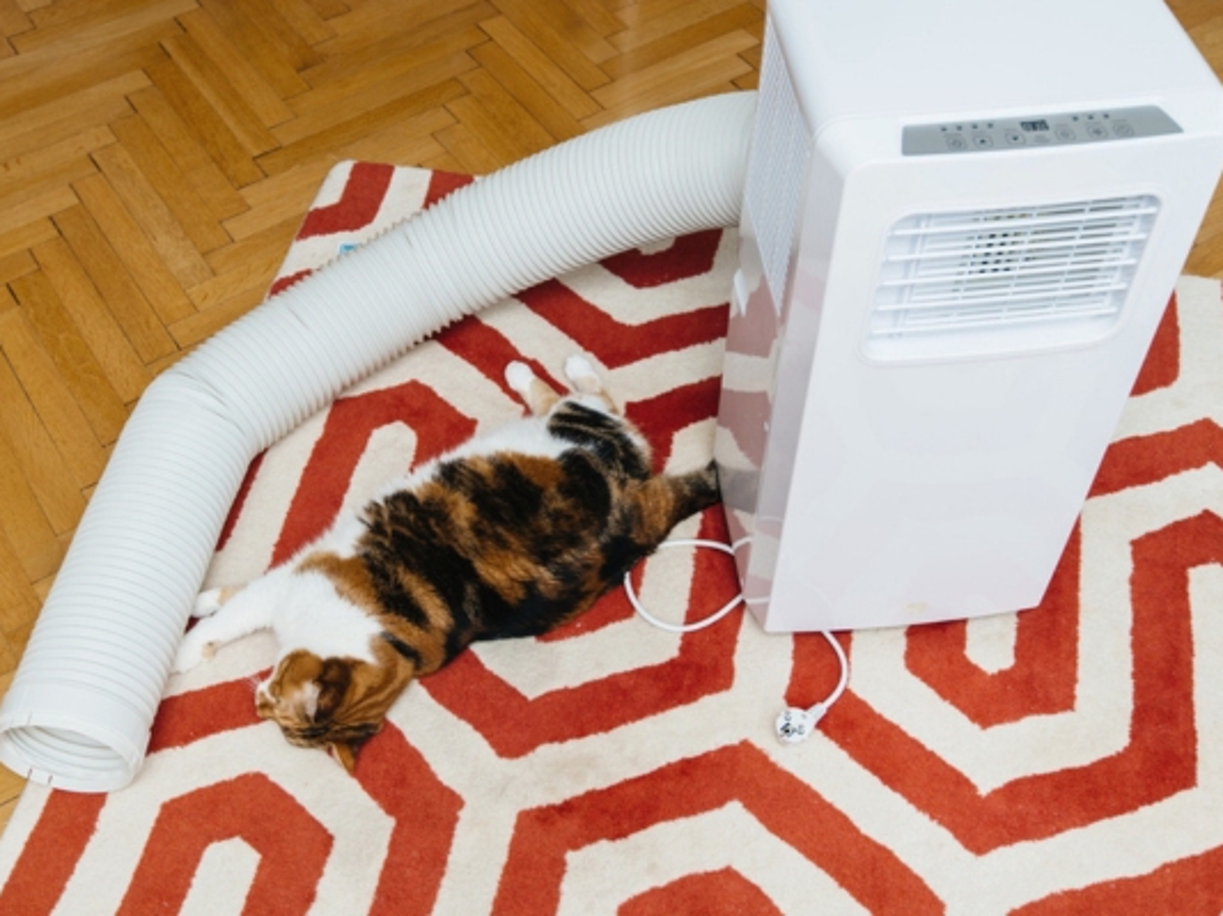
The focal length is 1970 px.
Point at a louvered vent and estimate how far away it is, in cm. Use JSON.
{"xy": [1008, 278], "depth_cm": 166.8}
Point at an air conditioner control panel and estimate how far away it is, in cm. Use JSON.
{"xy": [1038, 132], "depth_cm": 157.9}
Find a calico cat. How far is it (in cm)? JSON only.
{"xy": [455, 563], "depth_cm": 196.9}
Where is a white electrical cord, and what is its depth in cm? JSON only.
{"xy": [788, 717], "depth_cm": 197.2}
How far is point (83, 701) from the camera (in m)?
1.875
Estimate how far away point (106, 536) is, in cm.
198.4
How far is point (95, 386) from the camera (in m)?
2.270
